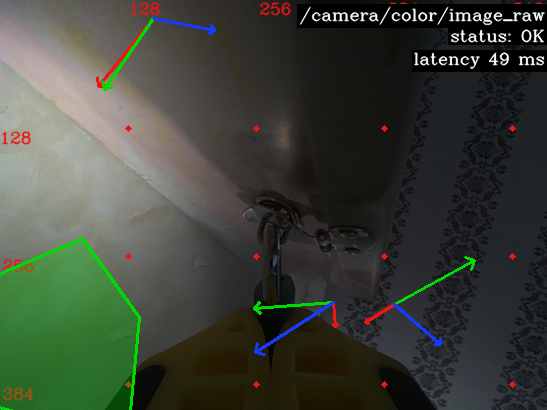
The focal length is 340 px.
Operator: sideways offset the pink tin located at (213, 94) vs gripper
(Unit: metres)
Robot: Left: 0.010 m.
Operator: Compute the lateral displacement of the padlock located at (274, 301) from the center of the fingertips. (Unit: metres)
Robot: Right: 0.001 m.
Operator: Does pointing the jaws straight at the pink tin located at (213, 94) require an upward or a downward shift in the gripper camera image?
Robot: Up.
